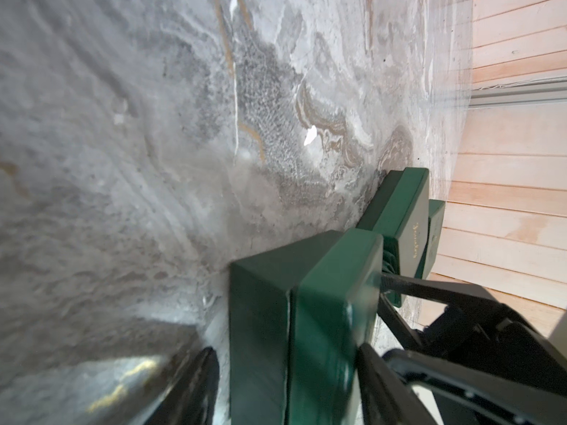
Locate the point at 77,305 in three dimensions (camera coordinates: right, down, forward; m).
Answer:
(-0.054, 0.023, 0.064)

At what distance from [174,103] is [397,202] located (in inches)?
6.70

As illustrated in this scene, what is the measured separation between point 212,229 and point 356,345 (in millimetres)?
68

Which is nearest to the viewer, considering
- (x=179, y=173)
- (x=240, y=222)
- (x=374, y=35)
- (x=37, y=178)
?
(x=37, y=178)

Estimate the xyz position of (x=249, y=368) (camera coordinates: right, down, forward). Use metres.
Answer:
(-0.014, 0.061, 0.101)

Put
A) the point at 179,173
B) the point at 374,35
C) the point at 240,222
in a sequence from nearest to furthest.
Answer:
the point at 179,173 < the point at 240,222 < the point at 374,35

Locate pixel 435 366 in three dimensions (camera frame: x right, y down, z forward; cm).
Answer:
(6.7, 6.4, 10.5)

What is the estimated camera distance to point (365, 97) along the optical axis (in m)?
0.168

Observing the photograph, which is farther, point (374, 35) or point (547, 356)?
point (374, 35)

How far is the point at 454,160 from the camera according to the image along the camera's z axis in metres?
0.575

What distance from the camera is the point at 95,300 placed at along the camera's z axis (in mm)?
67

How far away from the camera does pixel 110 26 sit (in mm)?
60

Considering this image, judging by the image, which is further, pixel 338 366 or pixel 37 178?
pixel 338 366

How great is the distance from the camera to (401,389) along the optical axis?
6.8cm

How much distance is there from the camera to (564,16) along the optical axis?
1.352 ft

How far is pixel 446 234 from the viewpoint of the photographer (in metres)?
0.637

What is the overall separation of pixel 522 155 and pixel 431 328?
25.88 inches

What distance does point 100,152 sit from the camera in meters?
0.063

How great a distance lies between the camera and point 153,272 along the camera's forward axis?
78 mm

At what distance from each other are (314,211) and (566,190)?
0.709 metres

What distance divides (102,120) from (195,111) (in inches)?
1.03

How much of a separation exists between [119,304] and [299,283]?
0.056m
